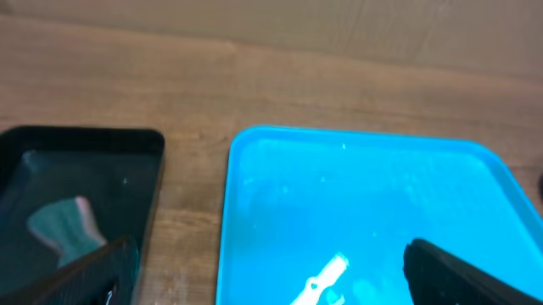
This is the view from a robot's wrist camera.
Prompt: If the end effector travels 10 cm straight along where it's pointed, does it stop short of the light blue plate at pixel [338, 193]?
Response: yes

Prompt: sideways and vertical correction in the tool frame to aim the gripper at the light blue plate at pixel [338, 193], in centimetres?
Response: 8.6 cm to the right and 13.3 cm down

